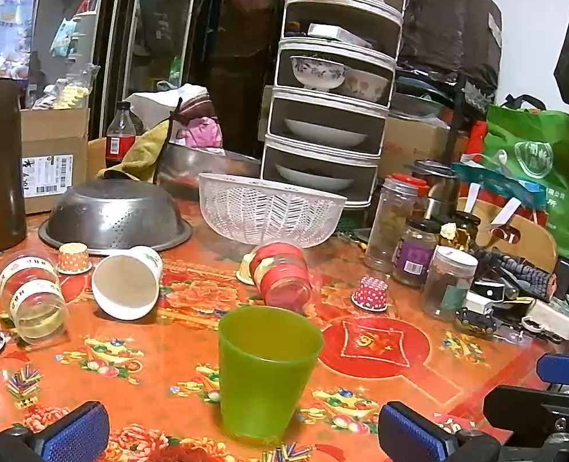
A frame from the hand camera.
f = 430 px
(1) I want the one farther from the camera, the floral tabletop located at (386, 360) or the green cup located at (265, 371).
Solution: the floral tabletop
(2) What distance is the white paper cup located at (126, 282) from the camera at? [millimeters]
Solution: 405 mm
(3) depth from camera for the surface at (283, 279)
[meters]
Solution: 0.456 m
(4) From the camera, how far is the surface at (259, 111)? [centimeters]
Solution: 163.7 cm
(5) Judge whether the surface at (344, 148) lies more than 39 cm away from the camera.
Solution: yes
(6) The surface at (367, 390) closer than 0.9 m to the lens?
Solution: yes
